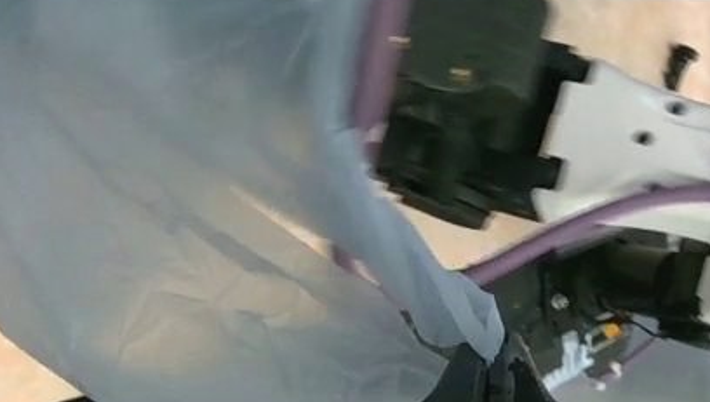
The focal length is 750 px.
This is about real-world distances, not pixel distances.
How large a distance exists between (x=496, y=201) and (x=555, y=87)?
0.053m

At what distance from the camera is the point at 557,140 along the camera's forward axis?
0.938 ft

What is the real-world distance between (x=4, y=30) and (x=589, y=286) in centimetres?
48.9

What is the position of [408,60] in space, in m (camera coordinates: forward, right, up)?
(0.223, 0.016, 0.041)

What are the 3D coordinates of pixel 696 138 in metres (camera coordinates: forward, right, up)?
(0.270, 0.130, 0.024)

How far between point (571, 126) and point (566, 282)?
1.169 feet

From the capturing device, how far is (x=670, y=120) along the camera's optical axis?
0.274 m

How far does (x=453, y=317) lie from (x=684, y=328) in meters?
0.499

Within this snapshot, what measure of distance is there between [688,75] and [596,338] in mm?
284

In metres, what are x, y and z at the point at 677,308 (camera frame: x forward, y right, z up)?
(0.559, 0.255, -0.085)

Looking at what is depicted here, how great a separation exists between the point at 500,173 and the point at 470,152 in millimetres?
14

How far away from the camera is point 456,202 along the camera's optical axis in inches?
12.51

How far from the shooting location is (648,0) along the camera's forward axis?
2.150 feet

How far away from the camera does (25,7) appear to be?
27.6cm

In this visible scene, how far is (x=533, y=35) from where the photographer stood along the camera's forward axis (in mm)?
233

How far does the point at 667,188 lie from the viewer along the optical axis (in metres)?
0.274

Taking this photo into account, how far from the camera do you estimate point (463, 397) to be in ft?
0.344

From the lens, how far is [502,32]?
229mm
